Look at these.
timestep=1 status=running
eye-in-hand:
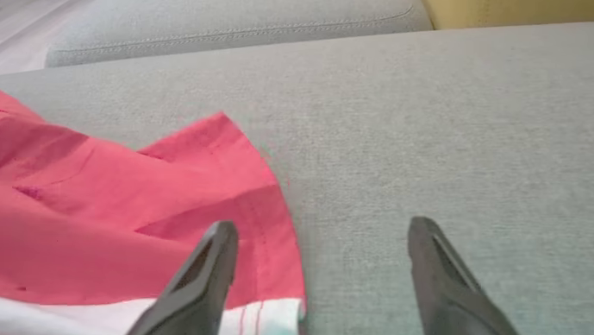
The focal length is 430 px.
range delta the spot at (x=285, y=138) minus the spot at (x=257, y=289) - 81 mm
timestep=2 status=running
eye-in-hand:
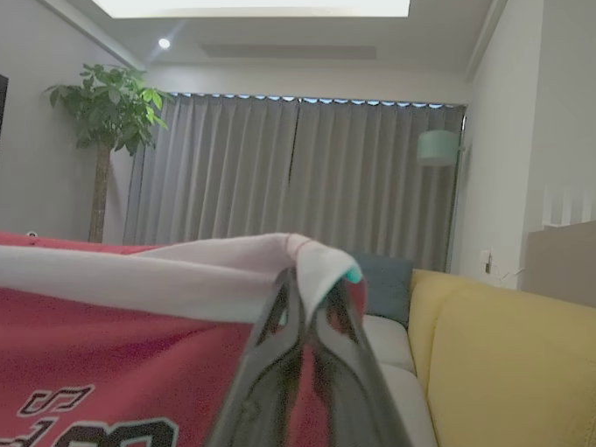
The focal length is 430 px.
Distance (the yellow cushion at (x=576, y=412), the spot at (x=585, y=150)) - 1529 mm
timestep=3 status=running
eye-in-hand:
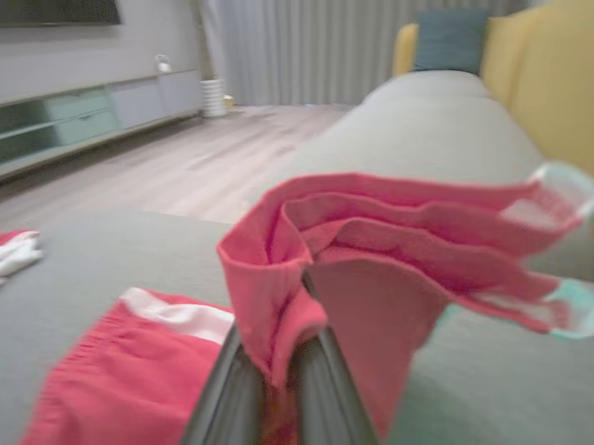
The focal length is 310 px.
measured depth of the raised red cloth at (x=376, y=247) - 122 mm
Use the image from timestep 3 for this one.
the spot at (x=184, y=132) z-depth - 2776 mm
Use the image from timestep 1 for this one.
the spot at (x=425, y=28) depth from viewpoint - 580 mm
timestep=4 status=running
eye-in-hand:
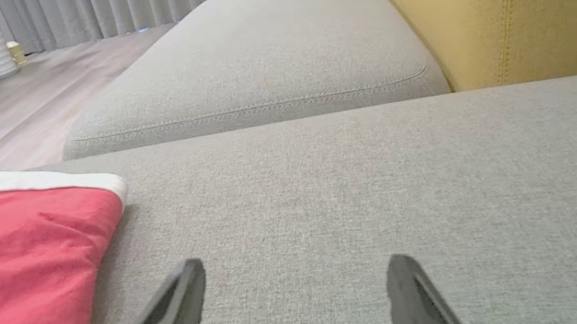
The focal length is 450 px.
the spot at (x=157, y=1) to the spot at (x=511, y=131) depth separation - 3389 mm
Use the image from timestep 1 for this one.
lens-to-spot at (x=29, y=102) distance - 329 mm
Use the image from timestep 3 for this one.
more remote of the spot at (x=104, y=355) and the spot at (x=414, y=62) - The spot at (x=414, y=62)
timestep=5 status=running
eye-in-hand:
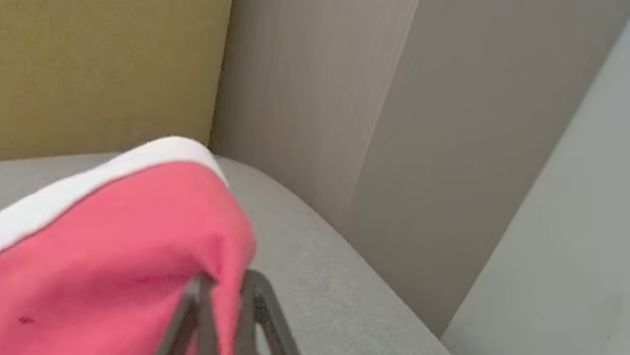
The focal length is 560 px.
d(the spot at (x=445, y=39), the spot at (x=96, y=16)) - 241 mm
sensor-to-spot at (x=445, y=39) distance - 370 mm
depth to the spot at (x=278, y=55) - 460 mm
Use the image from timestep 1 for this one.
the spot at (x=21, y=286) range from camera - 164 mm
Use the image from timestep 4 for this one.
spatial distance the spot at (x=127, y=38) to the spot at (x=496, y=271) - 3790 mm
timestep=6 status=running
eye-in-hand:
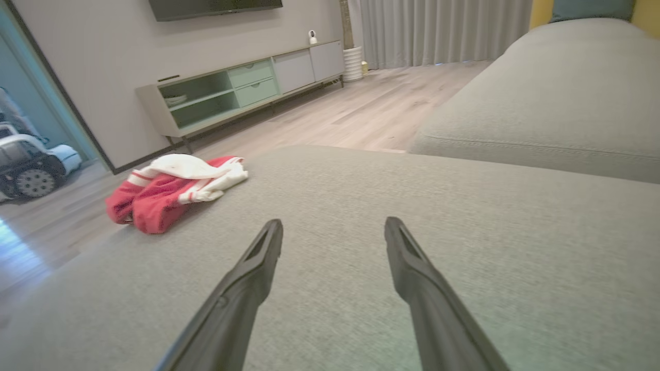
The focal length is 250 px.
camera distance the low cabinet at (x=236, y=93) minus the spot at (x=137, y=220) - 1760 mm
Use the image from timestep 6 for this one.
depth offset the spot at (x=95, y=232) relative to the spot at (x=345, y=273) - 968 mm
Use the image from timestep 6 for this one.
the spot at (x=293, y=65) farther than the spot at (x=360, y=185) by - 2089 mm
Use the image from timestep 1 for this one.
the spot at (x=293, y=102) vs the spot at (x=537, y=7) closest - The spot at (x=293, y=102)
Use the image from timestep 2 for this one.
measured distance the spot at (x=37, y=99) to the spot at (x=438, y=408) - 3236 mm
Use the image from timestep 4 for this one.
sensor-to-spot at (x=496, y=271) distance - 192 mm
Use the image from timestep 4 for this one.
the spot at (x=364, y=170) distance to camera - 288 mm
